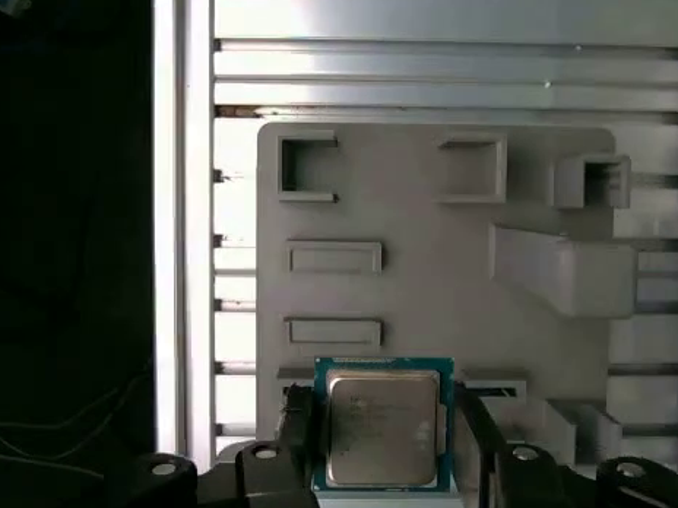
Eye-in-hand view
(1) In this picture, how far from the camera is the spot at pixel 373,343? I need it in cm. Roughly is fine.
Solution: The camera is 35 cm from the spot at pixel 373,343.
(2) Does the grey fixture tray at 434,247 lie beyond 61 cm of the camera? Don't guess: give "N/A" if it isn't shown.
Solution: No
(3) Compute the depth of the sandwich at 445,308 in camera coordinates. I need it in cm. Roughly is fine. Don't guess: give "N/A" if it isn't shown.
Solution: N/A
